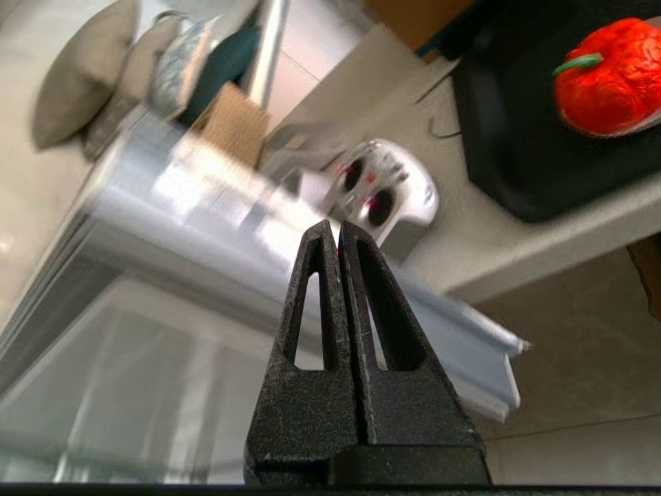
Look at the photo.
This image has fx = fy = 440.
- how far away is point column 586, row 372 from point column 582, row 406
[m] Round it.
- Roughly 0.08 metres.
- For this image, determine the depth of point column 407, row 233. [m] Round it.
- Roughly 0.48 metres.
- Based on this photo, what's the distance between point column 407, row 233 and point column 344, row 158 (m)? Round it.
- Roughly 0.28 metres.
